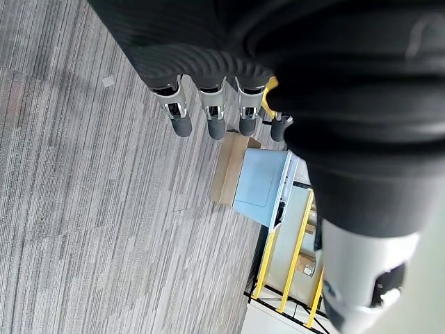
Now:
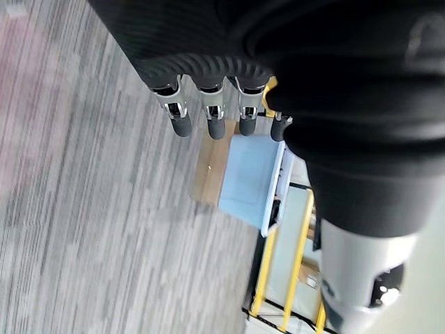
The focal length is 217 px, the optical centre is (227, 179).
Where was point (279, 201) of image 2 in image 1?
[283, 203]
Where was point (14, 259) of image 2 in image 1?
[98, 248]
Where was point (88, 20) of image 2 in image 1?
hidden
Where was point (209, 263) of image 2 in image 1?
[220, 252]
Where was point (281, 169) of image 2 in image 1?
[286, 177]
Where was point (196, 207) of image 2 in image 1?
[213, 206]
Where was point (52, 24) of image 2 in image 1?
[130, 86]
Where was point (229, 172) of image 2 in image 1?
[243, 179]
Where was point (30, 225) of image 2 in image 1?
[109, 225]
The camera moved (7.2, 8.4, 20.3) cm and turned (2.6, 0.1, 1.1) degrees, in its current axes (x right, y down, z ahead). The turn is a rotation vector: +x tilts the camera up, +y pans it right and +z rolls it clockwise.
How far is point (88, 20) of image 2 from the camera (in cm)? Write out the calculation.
Match in image 1: hidden, so can't triangulate
Depth by eye ≈ 49.1 cm
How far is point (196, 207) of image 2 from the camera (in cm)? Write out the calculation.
Match in image 1: (213, 206)
Lens distortion: small
With the camera's turn undone = (213, 206) rotated by (-2.6, -0.1, -1.1) degrees = (213, 216)
Shift in x = 213 - 196 = 17 px
Pixels from centre = 213 - 227 = -14 px
Depth = (focal length * move right - pixels from centre * move ahead) / shift = (217 * 7.2 - (-14) * 20.3) / 17 = (1562.4 - (-284.2)) / 17 = 1846.6 / 17 = 108.6 cm
